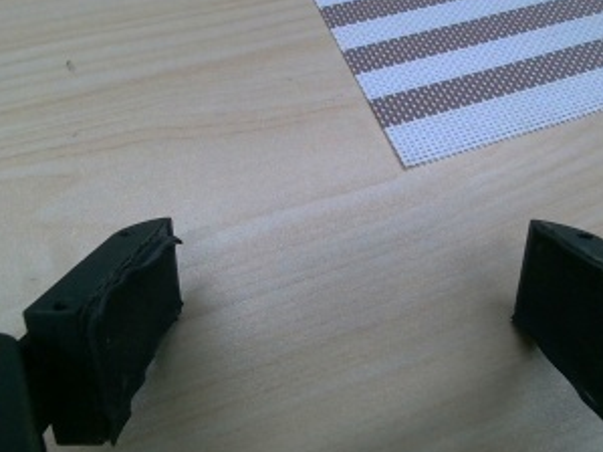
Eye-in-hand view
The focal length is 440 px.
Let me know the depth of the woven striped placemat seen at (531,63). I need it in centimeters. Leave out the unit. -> 13.8
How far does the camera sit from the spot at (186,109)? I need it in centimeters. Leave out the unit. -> 13.2
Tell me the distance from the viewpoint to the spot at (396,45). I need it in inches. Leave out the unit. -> 5.6
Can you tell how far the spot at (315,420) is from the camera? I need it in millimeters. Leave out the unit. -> 92
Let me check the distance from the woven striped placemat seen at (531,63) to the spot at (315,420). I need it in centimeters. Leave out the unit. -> 12.6
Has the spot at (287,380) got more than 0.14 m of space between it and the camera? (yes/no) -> no
